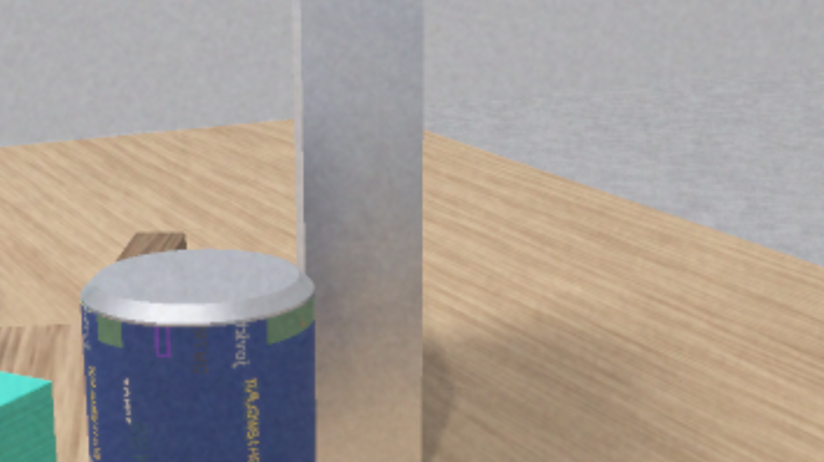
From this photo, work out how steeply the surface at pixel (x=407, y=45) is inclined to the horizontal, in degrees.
90
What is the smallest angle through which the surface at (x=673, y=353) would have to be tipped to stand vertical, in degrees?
90
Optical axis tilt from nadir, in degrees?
76
